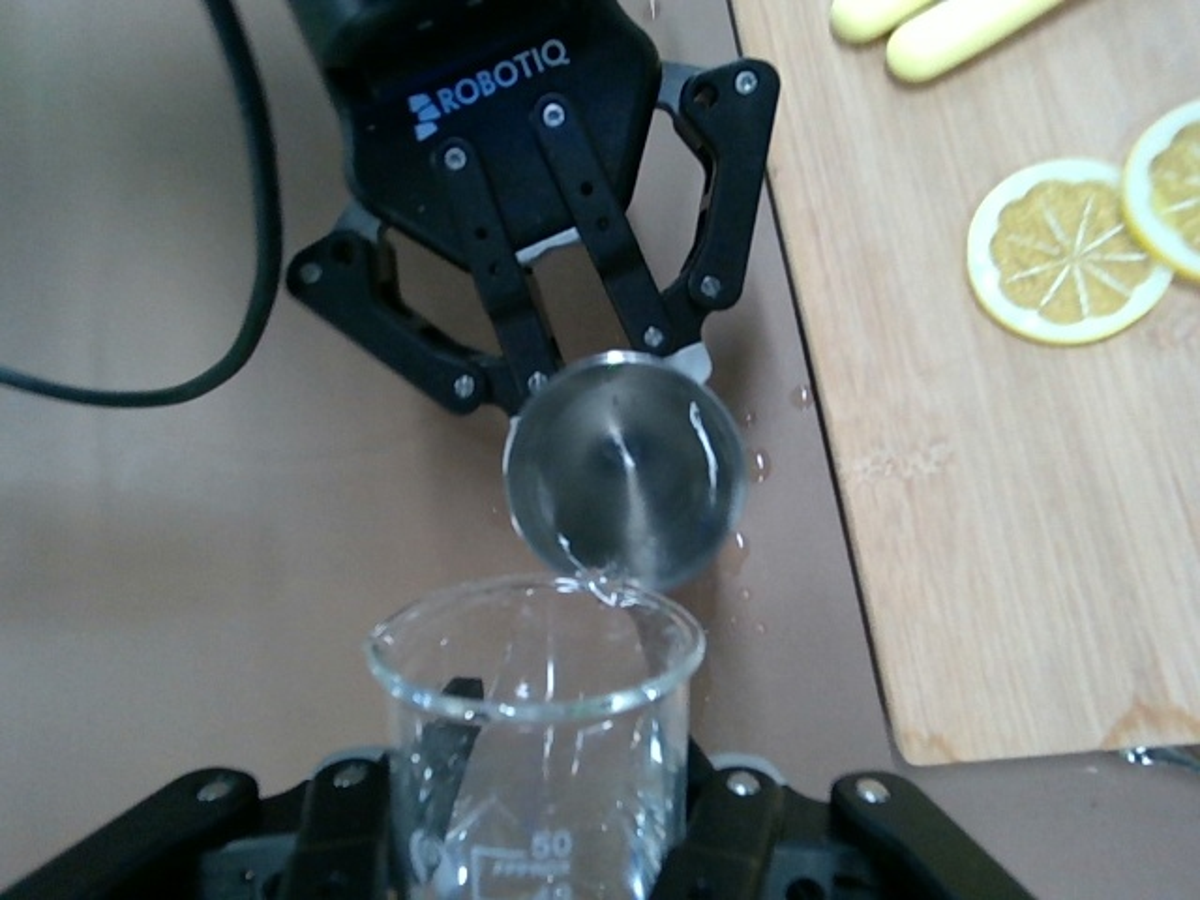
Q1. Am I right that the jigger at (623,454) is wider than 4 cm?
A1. yes

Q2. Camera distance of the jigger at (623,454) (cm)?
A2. I'd say 16.0 cm.

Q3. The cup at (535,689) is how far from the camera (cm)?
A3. It's about 15.4 cm away.

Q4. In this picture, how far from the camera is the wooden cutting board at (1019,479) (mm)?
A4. 221 mm or so.

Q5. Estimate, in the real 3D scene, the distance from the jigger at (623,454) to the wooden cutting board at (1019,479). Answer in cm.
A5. 13.7 cm or so.

